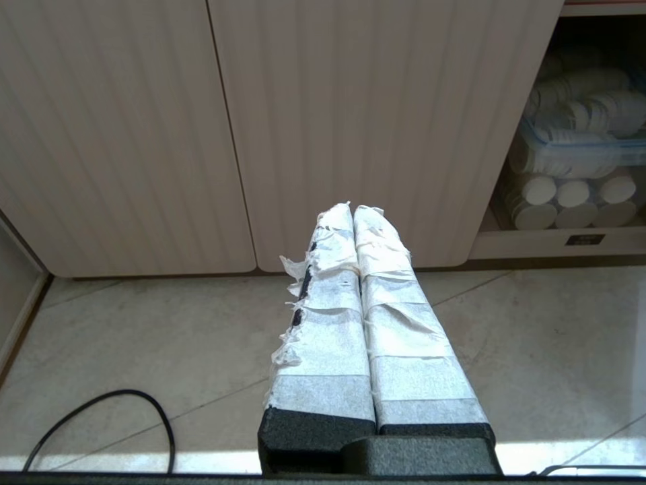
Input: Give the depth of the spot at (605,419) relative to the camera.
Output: 742 mm
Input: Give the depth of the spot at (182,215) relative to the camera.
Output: 769 mm
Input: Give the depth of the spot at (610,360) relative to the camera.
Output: 816 mm
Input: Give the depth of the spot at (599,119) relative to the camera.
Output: 835 mm
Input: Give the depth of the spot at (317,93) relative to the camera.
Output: 602 mm
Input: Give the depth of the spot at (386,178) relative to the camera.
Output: 726 mm
